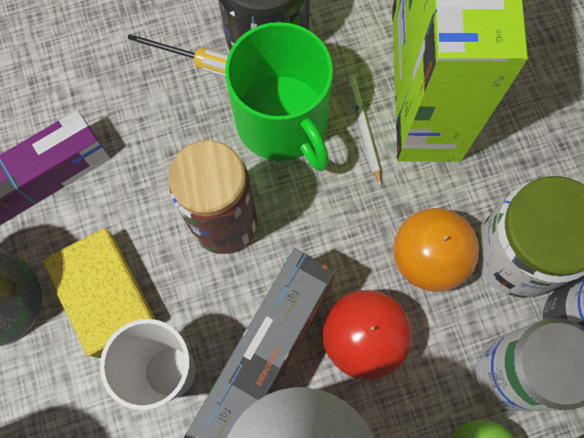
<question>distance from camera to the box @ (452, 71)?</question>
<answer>49.3 centimeters.</answer>
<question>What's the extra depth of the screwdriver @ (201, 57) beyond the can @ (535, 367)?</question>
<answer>18.2 centimeters.</answer>
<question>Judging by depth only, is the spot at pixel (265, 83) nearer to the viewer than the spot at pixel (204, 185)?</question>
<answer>Nope.</answer>
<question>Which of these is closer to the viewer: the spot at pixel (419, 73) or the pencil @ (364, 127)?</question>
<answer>The spot at pixel (419, 73).</answer>
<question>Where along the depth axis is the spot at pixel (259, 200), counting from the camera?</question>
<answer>66.0 centimeters.</answer>
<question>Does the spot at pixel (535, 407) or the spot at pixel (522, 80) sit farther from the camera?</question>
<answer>The spot at pixel (522, 80).</answer>
